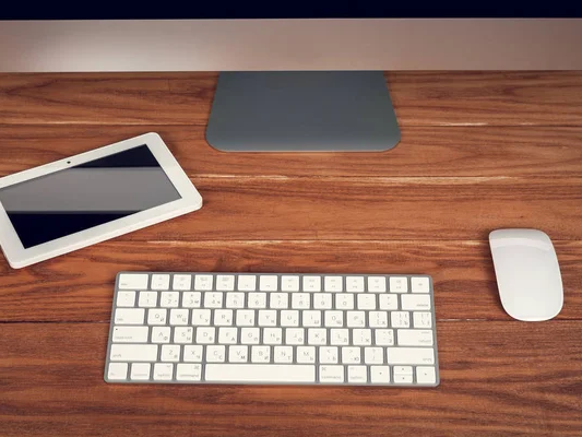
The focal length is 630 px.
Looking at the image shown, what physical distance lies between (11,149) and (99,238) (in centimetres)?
19

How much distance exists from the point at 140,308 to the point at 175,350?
59mm

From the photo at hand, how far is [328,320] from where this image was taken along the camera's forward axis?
1.99 ft

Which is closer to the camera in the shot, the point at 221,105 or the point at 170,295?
the point at 170,295

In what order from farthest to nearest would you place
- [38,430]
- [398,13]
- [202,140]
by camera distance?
1. [202,140]
2. [398,13]
3. [38,430]

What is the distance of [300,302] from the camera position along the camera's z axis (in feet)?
2.03

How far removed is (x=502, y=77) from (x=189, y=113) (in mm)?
430

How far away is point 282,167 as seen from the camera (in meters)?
0.75

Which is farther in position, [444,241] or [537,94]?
[537,94]

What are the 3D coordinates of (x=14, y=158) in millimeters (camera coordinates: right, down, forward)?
(-332, -71, 748)

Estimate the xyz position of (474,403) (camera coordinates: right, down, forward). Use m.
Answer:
(0.17, 0.17, 0.57)

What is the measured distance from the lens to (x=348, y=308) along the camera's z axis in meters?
0.61

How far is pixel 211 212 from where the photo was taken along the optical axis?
0.71 metres

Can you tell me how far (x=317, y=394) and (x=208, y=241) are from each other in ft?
0.68

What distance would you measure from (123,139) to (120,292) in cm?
23

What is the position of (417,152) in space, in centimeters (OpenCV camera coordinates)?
(16, -8, 77)

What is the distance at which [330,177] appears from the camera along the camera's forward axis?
0.74m

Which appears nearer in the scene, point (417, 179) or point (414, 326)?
point (414, 326)

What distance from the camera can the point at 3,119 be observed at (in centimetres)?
80

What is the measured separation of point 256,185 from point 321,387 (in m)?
0.26

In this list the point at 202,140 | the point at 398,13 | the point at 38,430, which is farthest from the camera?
the point at 202,140

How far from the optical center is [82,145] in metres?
0.76

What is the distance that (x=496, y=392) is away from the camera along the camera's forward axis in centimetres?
58
